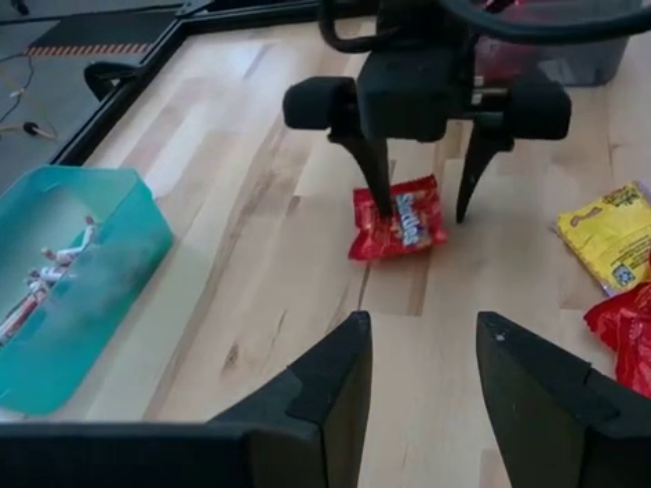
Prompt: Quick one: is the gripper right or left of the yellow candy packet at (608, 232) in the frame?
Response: left

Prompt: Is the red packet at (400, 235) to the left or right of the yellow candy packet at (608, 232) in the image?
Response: left

